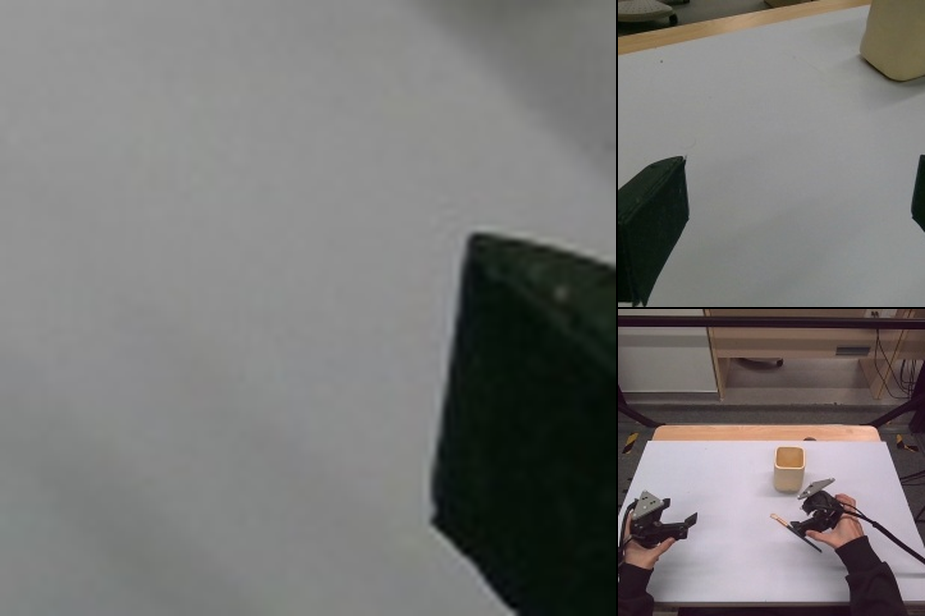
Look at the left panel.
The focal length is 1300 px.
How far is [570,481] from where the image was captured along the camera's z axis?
9.5 cm

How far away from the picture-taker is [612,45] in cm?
20.5

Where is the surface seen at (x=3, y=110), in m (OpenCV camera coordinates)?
(-0.041, -0.027, 0.174)

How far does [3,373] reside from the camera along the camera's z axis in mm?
164

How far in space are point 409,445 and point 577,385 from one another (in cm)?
8.6

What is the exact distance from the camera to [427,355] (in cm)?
18.3

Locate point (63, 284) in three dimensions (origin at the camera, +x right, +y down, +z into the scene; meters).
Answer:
(-0.032, -0.003, 0.170)

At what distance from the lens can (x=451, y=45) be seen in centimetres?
19.7

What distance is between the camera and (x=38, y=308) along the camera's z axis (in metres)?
0.168

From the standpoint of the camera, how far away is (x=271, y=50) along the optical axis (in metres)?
0.189

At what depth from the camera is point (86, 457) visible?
0.541 ft

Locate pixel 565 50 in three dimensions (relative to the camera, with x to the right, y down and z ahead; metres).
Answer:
(0.035, -0.037, 0.203)

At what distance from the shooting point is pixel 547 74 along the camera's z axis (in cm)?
20.1

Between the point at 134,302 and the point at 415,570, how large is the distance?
0.158 feet

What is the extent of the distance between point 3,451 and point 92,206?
35 millimetres

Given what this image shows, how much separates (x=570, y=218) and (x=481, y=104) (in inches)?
0.78
